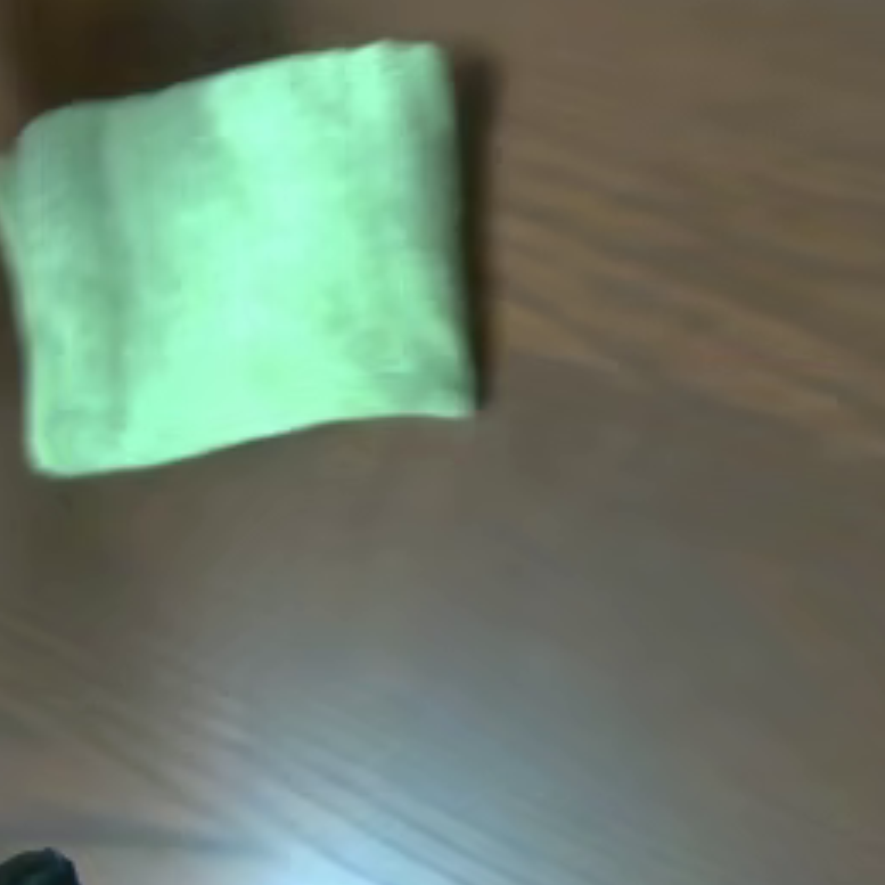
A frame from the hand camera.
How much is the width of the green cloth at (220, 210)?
About 15 centimeters, judging by the image.
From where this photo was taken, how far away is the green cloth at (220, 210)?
Roughly 36 centimeters from the viewpoint.
